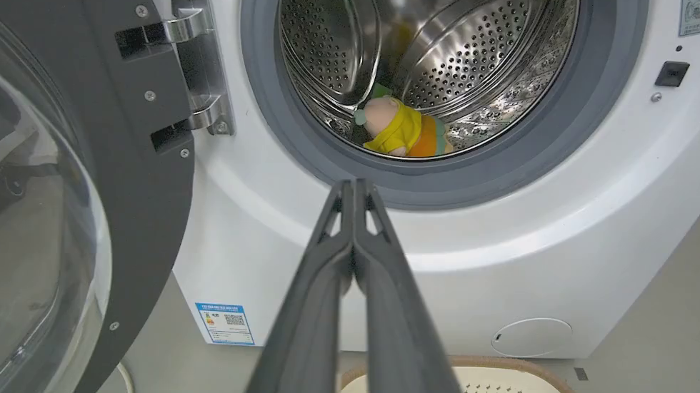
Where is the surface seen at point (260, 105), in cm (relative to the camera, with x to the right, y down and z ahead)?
(-8.7, -8.6, 32.7)

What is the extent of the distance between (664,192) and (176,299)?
0.740 m

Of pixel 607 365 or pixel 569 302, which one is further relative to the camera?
pixel 607 365

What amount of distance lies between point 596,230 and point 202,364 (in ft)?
1.935

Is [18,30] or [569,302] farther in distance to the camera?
[569,302]

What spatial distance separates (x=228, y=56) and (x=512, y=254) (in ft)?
1.209

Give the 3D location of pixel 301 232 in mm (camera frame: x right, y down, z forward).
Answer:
(-60, 42, 418)

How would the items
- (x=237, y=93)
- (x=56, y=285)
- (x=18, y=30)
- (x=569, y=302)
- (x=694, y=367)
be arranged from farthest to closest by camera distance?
(x=694, y=367)
(x=569, y=302)
(x=237, y=93)
(x=56, y=285)
(x=18, y=30)

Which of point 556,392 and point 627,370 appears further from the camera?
point 627,370

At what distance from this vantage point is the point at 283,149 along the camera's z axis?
0.359 meters

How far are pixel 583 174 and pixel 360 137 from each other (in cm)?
30.3

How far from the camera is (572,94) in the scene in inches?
12.80

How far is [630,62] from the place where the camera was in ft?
0.908

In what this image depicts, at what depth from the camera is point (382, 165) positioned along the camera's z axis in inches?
17.44

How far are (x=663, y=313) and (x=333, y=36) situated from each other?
2.629ft

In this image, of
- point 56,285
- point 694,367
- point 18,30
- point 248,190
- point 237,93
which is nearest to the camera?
point 18,30

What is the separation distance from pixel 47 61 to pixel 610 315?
643 mm

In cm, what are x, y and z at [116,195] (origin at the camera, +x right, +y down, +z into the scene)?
(-17.0, -0.1, 25.5)

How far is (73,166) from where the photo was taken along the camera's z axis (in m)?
0.225

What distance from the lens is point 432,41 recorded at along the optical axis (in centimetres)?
63.0

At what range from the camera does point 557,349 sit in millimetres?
531

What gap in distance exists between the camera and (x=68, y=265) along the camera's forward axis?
9.25 inches

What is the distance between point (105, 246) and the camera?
0.194 meters
